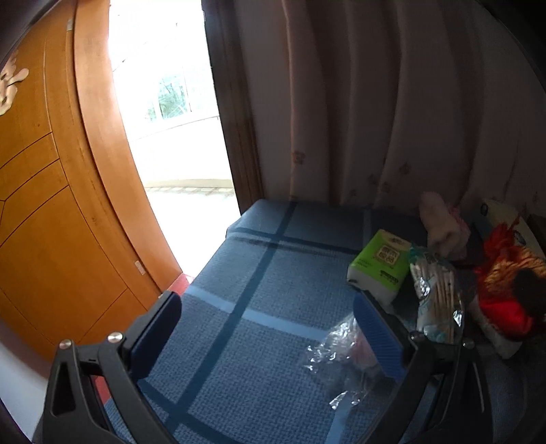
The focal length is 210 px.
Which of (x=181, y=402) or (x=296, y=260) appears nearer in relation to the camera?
(x=181, y=402)

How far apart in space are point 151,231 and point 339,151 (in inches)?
42.03

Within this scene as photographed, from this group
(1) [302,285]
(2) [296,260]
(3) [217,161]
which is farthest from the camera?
(3) [217,161]

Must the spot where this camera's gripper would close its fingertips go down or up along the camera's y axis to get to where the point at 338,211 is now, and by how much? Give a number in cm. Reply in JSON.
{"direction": "up", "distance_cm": 6.5}

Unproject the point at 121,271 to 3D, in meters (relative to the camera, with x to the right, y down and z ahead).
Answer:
(-0.726, 0.182, 0.836)

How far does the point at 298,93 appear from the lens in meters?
0.193

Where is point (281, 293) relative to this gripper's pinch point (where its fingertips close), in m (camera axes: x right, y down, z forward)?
(0.012, 0.019, 0.056)

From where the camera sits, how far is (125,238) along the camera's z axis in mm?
856

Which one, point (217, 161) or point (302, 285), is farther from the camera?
point (217, 161)

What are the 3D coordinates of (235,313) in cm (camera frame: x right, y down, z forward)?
(-2.9, 6.9, 17.3)

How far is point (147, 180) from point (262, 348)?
11.030ft

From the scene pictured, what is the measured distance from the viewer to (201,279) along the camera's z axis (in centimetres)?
20.9

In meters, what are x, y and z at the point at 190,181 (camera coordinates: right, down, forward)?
(-1.015, -0.690, 2.544)

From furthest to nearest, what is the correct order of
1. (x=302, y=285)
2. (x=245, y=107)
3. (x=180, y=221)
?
(x=180, y=221)
(x=245, y=107)
(x=302, y=285)

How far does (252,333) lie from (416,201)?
26.8 centimetres

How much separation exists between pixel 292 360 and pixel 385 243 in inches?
5.38

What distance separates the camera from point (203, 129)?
209.6 centimetres

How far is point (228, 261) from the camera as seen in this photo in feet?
0.746

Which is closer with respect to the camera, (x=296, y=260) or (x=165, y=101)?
(x=296, y=260)

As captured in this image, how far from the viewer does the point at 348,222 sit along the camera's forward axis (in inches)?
10.05

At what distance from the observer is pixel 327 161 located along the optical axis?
24.9 cm

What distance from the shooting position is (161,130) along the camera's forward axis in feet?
7.470

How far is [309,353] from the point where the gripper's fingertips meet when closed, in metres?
0.063

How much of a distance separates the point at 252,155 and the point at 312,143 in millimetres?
128

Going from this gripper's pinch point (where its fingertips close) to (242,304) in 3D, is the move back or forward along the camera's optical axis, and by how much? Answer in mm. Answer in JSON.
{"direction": "forward", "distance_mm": 50}

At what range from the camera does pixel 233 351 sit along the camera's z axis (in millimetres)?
143

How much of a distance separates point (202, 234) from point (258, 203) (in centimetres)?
144.6
